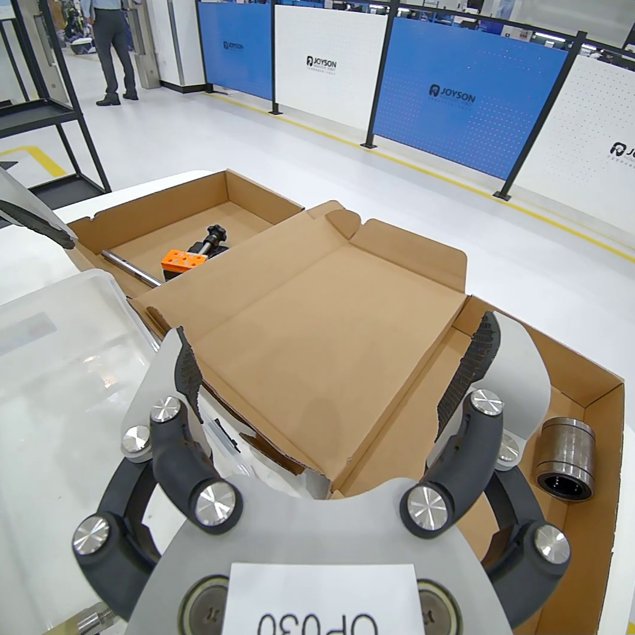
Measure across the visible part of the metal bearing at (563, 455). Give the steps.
Physical size ≈ 8.3 cm
Edges: (563, 500), (564, 417)
Size in the image = √((564 − 563)² + (500 − 417)²) = 83 px
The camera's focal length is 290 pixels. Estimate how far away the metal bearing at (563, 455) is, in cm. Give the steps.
Depth = focal length × physical size ÷ size in the image = 290 × 8.3 ÷ 83 = 29.0 cm
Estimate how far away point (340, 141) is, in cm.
287.1
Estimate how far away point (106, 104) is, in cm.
325.0
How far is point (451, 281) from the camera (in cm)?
39.9
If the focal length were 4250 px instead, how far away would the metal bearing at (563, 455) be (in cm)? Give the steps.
Depth = focal length × physical size ÷ size in the image = 4250 × 8.3 ÷ 83 = 425.0 cm
